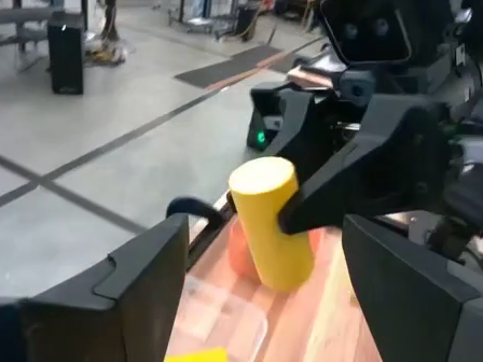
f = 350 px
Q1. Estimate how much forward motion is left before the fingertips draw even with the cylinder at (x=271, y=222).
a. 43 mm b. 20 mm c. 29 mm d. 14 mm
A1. a

